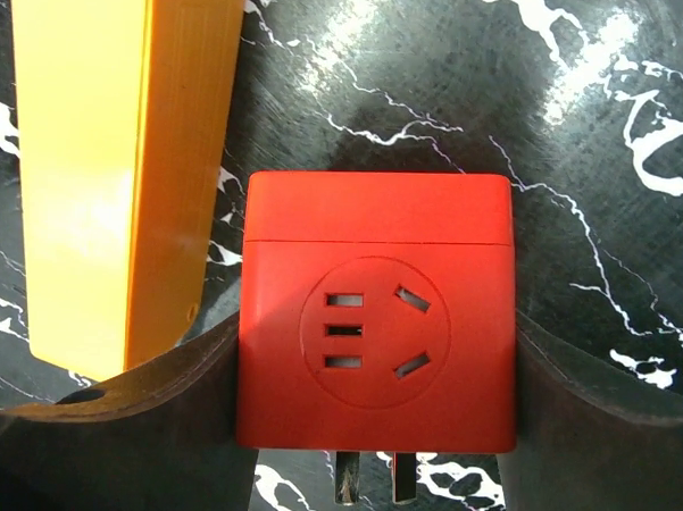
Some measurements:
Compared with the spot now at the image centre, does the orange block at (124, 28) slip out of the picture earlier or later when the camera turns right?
earlier
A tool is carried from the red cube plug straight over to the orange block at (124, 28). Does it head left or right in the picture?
left
